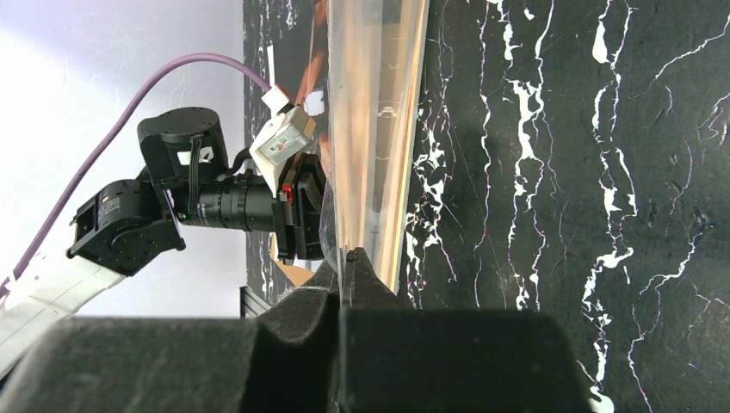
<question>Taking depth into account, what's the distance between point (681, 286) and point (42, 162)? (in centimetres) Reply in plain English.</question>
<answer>The Euclidean distance from point (681, 286) to point (42, 162) measures 90.3 centimetres.</answer>
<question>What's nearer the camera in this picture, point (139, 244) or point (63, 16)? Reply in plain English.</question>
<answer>Of point (63, 16) and point (139, 244), the one nearer the lens is point (139, 244).</answer>
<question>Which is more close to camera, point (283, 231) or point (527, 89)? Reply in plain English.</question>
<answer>Between point (283, 231) and point (527, 89), the one closer to the camera is point (527, 89).</answer>
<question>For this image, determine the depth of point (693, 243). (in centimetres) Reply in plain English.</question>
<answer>Looking through the camera, point (693, 243) is about 20.5 centimetres away.</answer>
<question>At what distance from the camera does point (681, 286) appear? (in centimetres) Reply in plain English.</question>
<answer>Seen from the camera, point (681, 286) lies at a depth of 21.0 centimetres.</answer>
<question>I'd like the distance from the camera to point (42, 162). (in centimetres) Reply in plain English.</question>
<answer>Looking through the camera, point (42, 162) is about 67.0 centimetres away.</answer>
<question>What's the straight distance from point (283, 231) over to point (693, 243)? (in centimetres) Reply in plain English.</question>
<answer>The segment joining point (283, 231) and point (693, 243) has a length of 30.6 centimetres.</answer>
